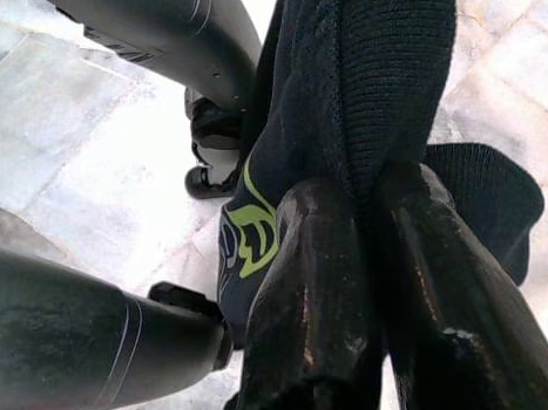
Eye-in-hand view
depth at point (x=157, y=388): 374 mm
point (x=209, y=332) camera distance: 449 mm
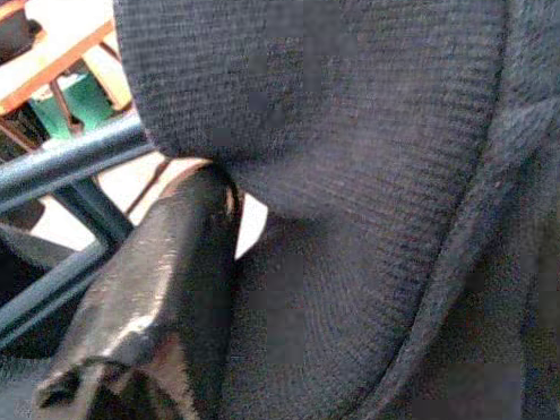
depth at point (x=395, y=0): 60 mm
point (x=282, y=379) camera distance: 70 mm
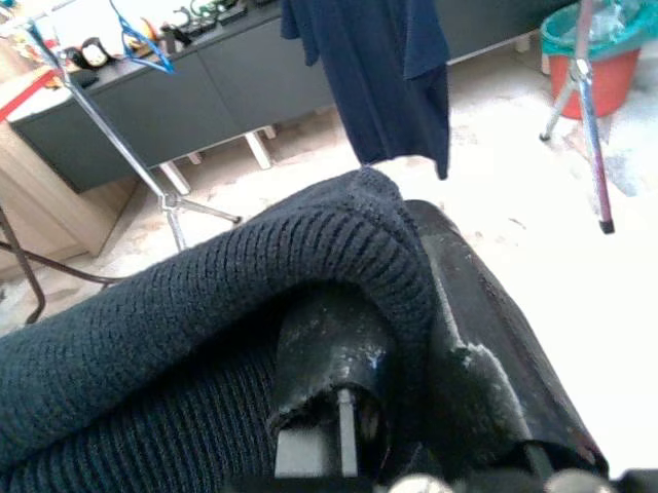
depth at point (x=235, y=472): 71 mm
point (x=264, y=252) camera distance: 60 mm
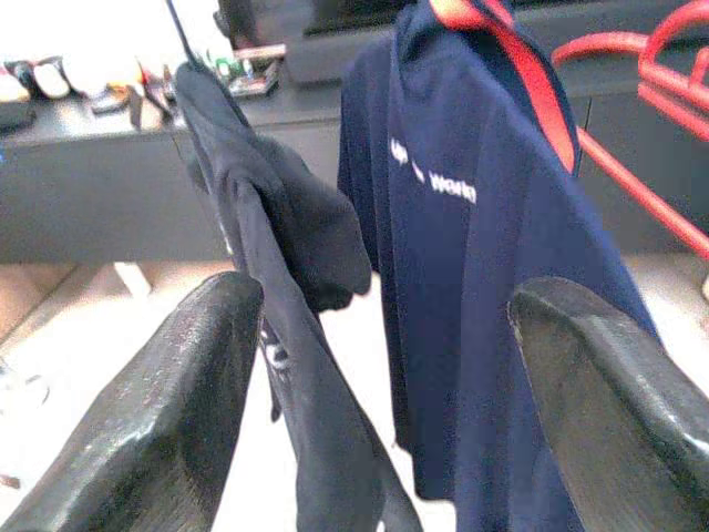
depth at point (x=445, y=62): 230 mm
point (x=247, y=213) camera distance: 250 mm
